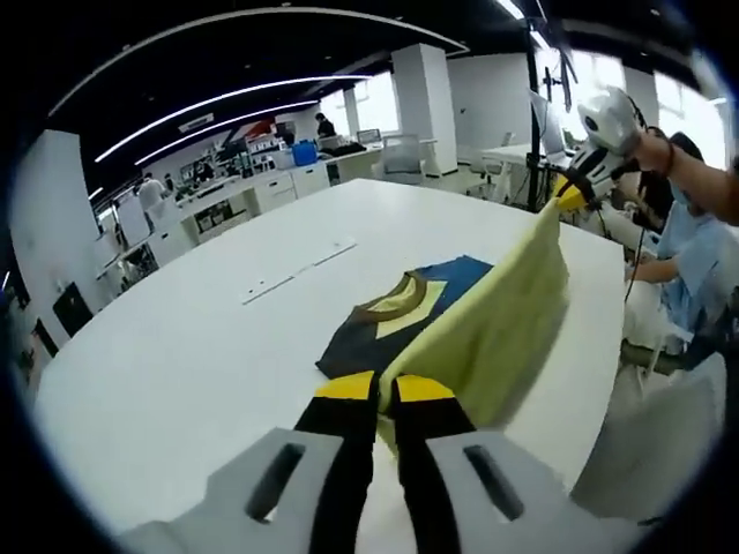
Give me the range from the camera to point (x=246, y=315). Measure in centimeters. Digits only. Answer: 40
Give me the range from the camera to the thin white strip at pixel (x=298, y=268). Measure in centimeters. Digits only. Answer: 52
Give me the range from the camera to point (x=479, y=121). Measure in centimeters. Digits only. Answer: 396
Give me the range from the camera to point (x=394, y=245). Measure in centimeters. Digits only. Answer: 55
